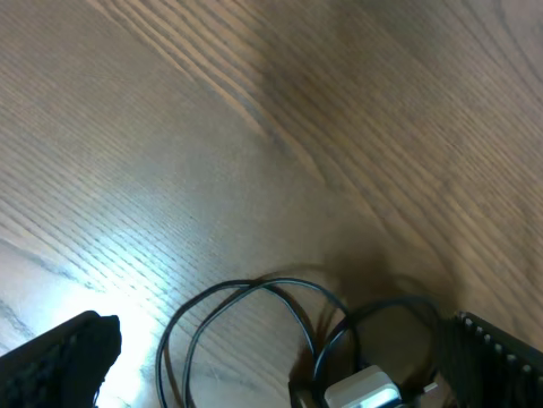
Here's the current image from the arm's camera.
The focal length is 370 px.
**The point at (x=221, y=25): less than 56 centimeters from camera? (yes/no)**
yes

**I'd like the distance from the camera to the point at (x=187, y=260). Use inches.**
The camera is 12.3 inches from the point at (x=187, y=260).

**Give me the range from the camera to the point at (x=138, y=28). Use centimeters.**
I'd estimate 29.4 centimeters.

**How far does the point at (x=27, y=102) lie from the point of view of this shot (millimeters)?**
Depth: 287 millimeters.

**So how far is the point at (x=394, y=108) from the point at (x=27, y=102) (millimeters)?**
Roughly 304 millimeters in a straight line.

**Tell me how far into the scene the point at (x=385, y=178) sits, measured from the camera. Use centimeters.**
33.3 centimeters or so.

